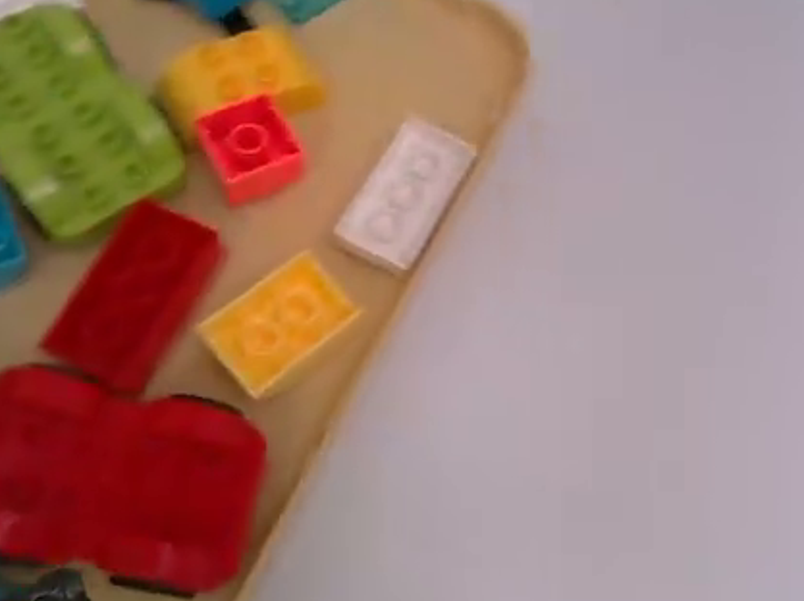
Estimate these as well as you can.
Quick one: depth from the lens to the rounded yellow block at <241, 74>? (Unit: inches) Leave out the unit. 11.7
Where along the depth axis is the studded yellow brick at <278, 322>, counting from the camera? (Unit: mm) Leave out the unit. 262
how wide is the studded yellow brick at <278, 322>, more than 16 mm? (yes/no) Yes.
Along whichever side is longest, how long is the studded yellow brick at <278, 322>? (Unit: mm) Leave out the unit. 48
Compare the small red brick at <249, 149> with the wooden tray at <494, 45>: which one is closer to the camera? small red brick
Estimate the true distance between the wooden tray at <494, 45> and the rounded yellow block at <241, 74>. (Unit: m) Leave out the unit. 0.117
